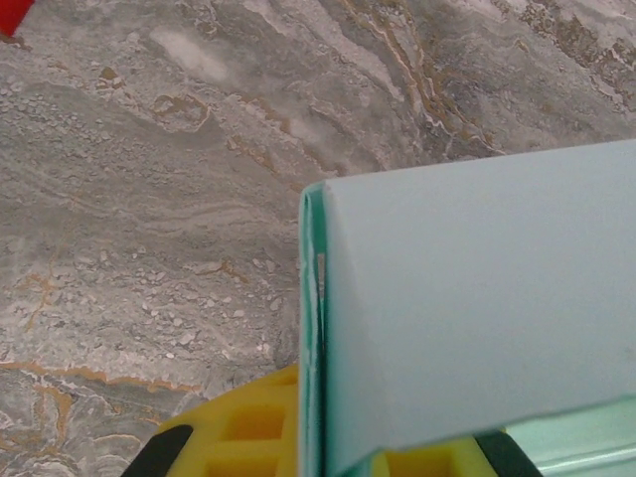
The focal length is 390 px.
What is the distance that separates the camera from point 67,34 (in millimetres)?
151

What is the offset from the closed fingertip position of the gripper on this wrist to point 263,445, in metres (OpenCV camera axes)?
(-0.010, -0.004, -0.035)

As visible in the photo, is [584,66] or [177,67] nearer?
[177,67]

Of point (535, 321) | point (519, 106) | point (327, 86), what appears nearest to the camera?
point (535, 321)

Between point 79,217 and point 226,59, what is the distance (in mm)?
90

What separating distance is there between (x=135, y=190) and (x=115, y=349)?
0.206 feet

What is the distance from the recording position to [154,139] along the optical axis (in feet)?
0.52

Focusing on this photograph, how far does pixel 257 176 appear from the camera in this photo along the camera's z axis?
17.1cm

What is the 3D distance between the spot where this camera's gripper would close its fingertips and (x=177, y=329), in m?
0.09

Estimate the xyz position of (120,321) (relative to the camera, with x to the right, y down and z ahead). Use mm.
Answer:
(-79, 32, 151)

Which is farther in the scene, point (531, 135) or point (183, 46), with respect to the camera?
point (531, 135)

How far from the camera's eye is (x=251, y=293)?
0.550 ft

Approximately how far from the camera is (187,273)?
16.0cm

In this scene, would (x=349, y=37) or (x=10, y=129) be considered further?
(x=349, y=37)

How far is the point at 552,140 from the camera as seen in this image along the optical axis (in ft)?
0.74

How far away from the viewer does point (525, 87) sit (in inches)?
8.78

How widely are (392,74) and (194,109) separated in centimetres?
9.9

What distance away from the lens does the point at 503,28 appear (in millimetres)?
220

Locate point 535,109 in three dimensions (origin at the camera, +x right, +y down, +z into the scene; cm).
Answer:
(12.3, -7.5, 22.4)

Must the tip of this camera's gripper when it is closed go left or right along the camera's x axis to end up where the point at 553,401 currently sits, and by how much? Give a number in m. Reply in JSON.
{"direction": "right", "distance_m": 0.031}

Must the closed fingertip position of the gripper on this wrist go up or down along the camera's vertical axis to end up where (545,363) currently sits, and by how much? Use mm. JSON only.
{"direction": "up", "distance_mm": 16}

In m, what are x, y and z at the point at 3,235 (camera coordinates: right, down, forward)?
(-0.116, -0.001, 0.141)

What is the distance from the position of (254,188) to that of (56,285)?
0.278 feet

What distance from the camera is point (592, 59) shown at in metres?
0.24

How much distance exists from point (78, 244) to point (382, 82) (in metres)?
0.15

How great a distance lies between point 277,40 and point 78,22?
0.08m

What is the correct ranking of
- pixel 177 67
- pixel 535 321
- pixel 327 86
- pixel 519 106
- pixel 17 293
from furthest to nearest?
pixel 519 106 → pixel 327 86 → pixel 177 67 → pixel 17 293 → pixel 535 321
